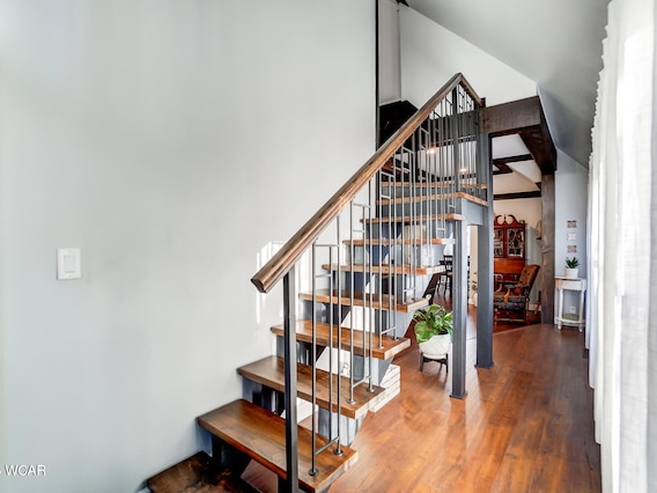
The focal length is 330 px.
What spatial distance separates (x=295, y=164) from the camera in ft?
7.74

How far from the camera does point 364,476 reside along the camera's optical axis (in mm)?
1820

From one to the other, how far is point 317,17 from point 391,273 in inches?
82.0

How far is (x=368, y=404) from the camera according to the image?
1494 millimetres

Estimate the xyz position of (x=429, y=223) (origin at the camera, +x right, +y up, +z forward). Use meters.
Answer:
(0.75, 0.17, 2.42)

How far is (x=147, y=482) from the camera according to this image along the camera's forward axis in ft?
5.02

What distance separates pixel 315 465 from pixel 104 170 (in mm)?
1528

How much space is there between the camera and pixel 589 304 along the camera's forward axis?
3.80 m

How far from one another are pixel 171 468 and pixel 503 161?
5.95 meters

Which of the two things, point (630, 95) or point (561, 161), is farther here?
point (561, 161)

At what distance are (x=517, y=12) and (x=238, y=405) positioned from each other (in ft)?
10.9

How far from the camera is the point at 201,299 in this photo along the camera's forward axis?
178 centimetres

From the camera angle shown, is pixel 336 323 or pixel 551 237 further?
pixel 551 237

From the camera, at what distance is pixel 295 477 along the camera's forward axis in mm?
1202

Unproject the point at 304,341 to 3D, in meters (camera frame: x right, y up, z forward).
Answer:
(-0.15, -0.59, 2.03)

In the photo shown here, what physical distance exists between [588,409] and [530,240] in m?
5.11

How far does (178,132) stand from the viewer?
168 centimetres

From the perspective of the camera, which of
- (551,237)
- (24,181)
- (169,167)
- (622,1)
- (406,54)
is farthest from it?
(551,237)

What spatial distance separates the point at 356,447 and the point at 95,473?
54.7 inches

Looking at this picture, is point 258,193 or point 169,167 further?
point 258,193

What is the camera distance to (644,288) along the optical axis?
670 millimetres

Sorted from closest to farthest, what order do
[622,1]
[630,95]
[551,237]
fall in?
[630,95]
[622,1]
[551,237]

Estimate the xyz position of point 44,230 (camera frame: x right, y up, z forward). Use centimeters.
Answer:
(-110, 6, 126)
